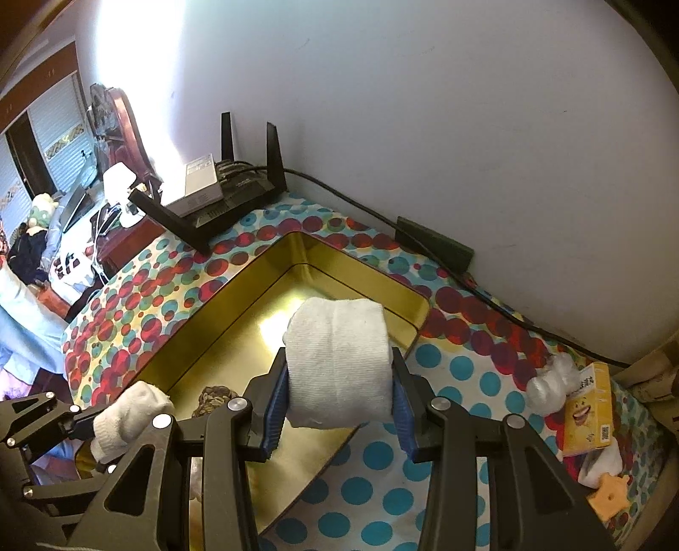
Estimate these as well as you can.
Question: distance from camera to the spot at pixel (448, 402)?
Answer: 7.7 cm

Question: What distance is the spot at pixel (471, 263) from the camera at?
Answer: 27.4 cm

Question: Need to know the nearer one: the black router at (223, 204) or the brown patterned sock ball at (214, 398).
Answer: the brown patterned sock ball

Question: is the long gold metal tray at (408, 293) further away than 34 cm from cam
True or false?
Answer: false

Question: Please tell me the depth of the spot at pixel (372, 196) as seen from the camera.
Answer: 30.8 cm

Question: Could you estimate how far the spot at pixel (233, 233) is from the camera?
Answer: 32.9 cm

